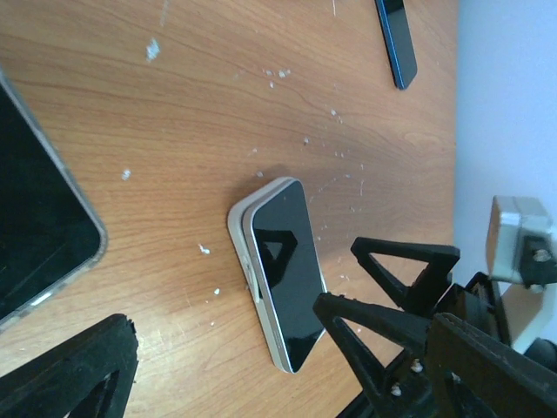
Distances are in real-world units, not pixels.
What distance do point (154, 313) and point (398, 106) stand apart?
41.0 centimetres

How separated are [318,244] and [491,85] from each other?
0.621 metres

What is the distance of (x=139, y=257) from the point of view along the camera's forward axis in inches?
7.36

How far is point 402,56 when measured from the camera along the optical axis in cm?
44.1

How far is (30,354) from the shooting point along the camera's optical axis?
0.149 meters

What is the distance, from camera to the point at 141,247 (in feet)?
0.616

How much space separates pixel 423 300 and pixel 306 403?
0.149 m

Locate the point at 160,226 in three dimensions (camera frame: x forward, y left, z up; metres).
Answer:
(0.196, 0.066, -0.010)

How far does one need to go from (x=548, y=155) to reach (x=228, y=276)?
70.0 centimetres

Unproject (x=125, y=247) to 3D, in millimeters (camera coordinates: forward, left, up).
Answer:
(181, 80, -20)

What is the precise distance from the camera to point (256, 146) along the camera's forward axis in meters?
0.254

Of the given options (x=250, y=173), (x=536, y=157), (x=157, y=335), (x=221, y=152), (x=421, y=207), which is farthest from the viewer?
(x=536, y=157)

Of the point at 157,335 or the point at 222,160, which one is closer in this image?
the point at 157,335

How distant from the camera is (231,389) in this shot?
243 millimetres

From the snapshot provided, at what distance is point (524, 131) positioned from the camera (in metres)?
0.663

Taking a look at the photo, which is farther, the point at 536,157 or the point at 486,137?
the point at 486,137

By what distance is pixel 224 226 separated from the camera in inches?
9.19
